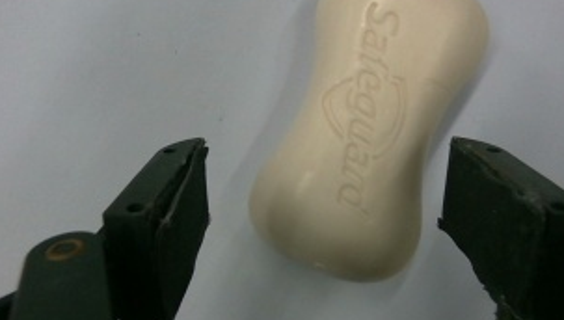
### Where in the image can you see the Safeguard soap bar?
<369, 120>

